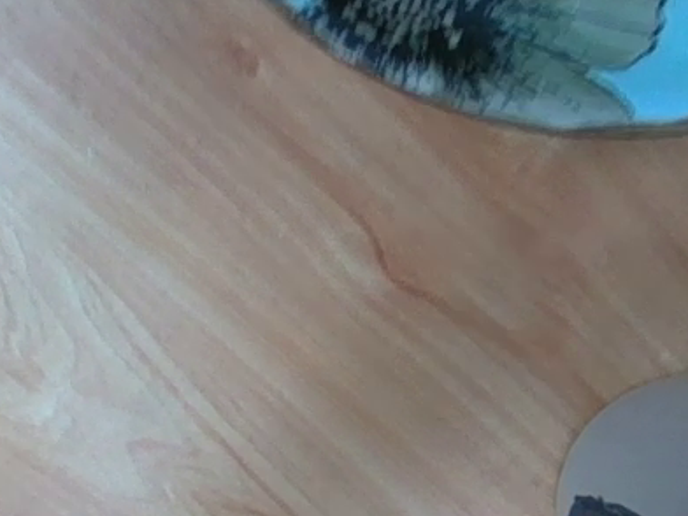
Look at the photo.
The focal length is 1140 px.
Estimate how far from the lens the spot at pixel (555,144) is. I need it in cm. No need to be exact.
27 centimeters

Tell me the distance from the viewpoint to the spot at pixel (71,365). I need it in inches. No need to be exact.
11 inches

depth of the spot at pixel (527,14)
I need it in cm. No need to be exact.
23 centimeters

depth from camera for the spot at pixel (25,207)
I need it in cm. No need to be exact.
26 centimeters

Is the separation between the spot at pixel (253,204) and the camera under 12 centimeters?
no

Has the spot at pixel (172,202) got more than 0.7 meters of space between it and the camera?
no

